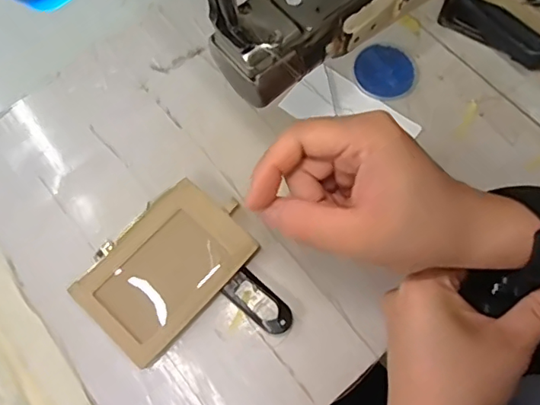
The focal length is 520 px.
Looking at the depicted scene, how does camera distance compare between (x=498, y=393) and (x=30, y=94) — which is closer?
(x=498, y=393)

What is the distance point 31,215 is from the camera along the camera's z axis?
37.9 cm

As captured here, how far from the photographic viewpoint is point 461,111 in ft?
1.310

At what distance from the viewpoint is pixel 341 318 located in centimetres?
35.4

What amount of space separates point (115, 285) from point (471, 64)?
12.51 inches

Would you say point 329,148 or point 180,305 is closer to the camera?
point 329,148

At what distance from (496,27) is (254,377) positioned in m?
0.314

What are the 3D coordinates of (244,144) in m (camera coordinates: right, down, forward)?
(-0.019, -0.044, 0.394)

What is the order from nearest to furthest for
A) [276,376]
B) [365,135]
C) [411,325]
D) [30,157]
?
[365,135] → [411,325] → [276,376] → [30,157]

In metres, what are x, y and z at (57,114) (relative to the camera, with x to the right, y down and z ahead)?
(-0.164, -0.068, 0.402)

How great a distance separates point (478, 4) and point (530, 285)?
0.231 meters

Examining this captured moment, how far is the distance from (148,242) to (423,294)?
7.19 inches

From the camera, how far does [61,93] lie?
16.07 inches

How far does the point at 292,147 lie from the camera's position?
260 millimetres

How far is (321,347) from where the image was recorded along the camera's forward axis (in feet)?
1.146

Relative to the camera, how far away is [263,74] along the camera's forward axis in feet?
0.842

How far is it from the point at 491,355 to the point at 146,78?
0.308 metres

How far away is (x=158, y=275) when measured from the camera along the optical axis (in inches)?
13.75

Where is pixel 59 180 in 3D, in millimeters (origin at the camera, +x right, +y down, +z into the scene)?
(-156, -16, 385)

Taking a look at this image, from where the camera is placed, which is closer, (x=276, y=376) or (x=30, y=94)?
(x=276, y=376)

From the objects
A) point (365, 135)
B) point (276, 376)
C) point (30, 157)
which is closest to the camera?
point (365, 135)

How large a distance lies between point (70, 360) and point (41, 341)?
0.95 inches

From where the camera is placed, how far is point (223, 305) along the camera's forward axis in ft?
1.153
